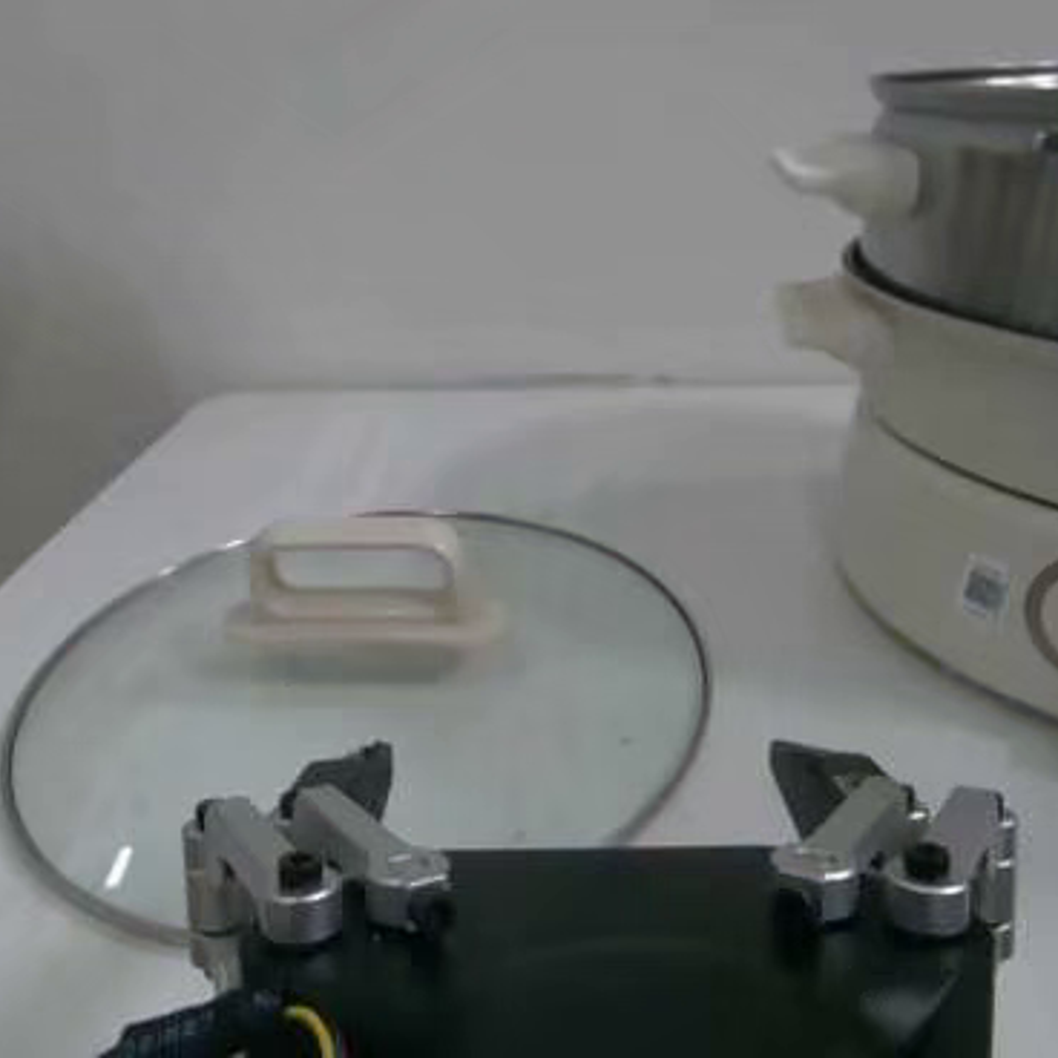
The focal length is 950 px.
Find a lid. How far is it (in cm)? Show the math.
Pixel: (286, 656)
Edge pixels: (4, 782), (695, 628)
Size in pixels = √((695 - 4)² + (782 - 628)²) = 708 px
Physical size ≈ 28.2 cm
Distance = focal length × physical size / size in pixels = 950 × 28.2 / 708 = 37.8 cm
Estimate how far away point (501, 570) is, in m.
0.47
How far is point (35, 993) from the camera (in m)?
0.27
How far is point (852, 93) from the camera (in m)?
0.62
